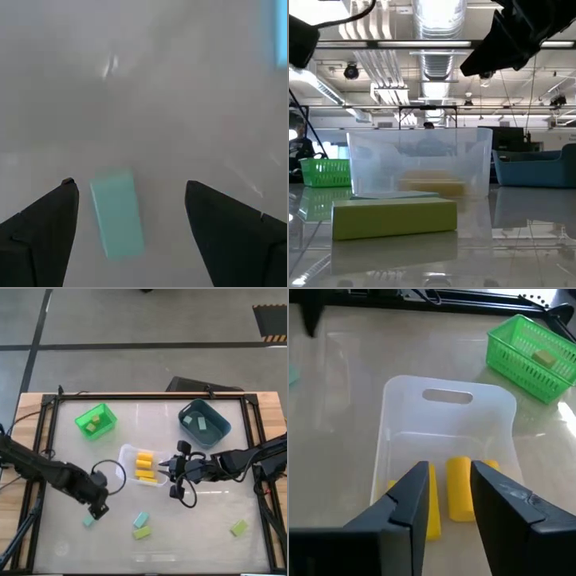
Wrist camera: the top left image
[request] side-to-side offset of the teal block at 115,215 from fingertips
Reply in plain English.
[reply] 0.006 m to the left.
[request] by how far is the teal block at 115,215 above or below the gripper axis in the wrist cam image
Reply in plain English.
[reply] Just 0.059 m down.
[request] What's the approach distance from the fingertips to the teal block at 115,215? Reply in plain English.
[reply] The teal block at 115,215 is 0.067 m ahead.
